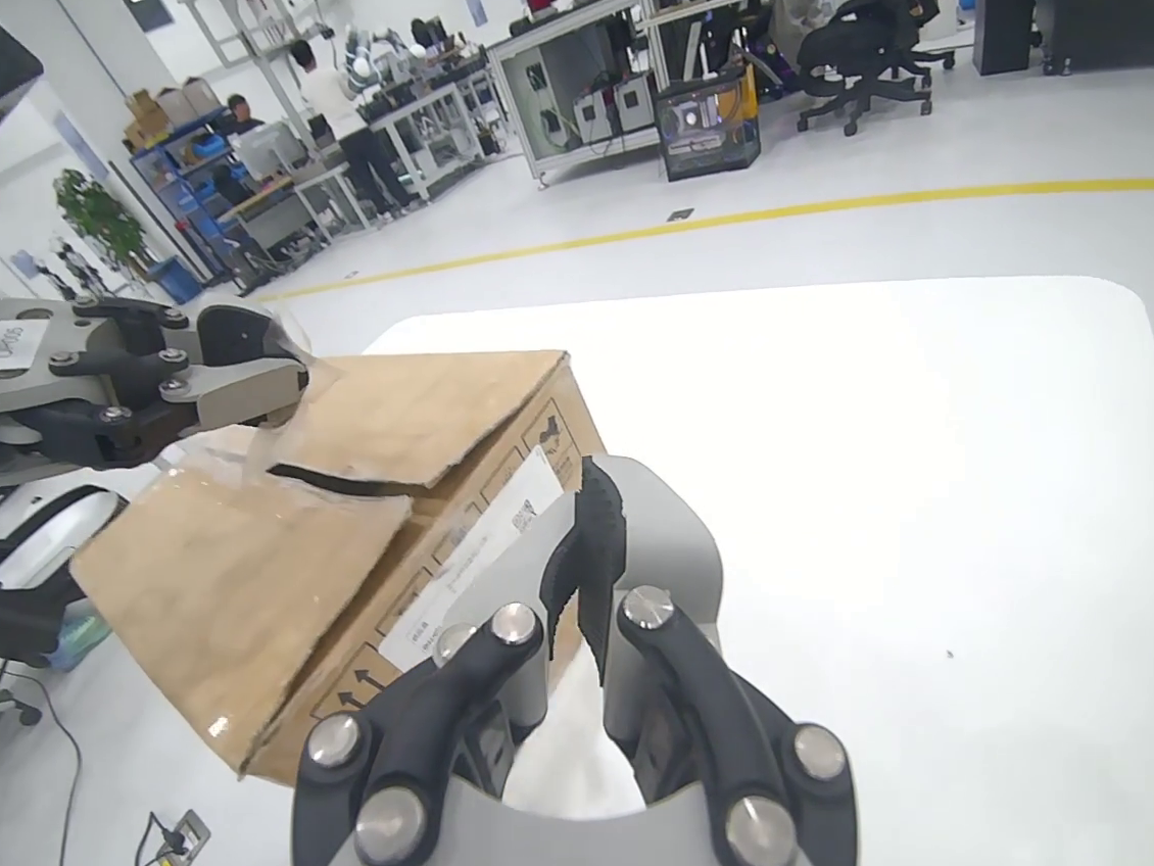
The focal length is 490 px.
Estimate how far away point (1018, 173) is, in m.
1.71
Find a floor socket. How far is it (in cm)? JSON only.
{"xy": [195, 831], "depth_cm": 101.1}
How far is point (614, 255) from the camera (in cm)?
232.5
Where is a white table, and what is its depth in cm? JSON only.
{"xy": [920, 484], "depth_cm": 32.5}
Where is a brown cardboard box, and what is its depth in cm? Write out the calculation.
Position in the image: (248, 579)
Endpoints: (162, 691), (500, 353)
Size in the image = sqrt((500 - 162)^2 + (691 - 353)^2) = 478 px
Physical size: about 23.5 cm
Distance from the camera = focal length * physical size / size in the image = 490 * 23.5 / 478 = 24.1 cm
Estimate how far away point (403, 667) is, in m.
0.22
